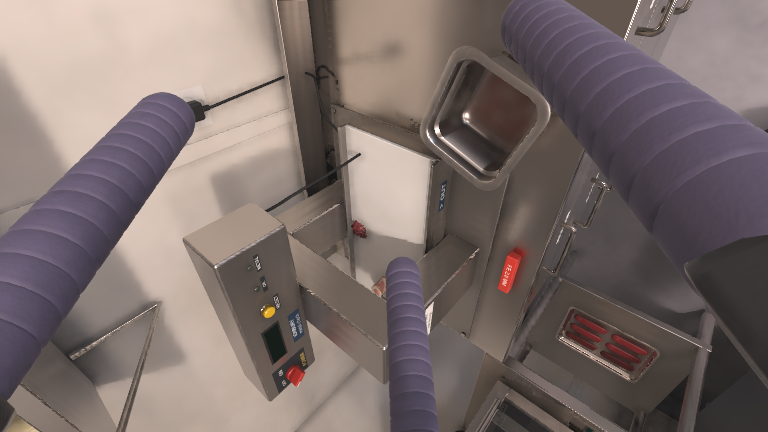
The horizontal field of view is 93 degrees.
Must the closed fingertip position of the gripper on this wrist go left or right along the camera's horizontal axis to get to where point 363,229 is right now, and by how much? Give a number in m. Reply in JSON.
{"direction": "left", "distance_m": 0.044}

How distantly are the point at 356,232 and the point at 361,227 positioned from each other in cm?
1.8

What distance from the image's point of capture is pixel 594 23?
2.92 inches

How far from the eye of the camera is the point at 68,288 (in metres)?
0.070

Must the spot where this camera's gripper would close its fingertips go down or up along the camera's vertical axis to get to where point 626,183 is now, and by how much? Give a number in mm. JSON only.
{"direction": "down", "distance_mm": 20}

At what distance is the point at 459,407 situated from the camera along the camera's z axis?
1.652m

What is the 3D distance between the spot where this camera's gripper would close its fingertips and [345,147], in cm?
68.3

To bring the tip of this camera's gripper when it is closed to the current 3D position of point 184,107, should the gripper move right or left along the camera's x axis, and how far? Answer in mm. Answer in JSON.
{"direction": "left", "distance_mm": 56}

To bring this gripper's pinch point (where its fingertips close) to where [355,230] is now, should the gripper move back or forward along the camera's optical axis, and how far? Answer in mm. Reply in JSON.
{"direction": "forward", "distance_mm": 767}

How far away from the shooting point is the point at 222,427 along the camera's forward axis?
117.9cm

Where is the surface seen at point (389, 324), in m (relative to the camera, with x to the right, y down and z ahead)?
(0.002, 0.045, 0.153)

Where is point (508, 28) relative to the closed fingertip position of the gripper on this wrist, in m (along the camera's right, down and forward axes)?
(0.040, -0.025, -0.042)

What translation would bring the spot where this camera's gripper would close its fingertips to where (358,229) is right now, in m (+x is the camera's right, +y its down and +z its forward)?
(-0.056, 0.058, 0.761)

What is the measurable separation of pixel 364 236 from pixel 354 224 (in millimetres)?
39

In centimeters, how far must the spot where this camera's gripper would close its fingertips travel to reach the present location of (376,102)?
67.4

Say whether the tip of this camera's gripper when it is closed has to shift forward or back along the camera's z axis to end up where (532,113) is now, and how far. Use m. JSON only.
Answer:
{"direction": "forward", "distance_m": 0.429}

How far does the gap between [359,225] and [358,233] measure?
0.065 feet

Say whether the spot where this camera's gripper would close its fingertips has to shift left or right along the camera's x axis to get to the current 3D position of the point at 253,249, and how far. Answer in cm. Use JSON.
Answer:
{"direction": "left", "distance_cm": 19.5}

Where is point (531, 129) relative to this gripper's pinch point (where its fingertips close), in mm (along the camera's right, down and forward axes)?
(201, -89, 343)

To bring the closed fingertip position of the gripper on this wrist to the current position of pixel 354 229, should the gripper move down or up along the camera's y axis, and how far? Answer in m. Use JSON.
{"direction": "down", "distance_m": 0.058}
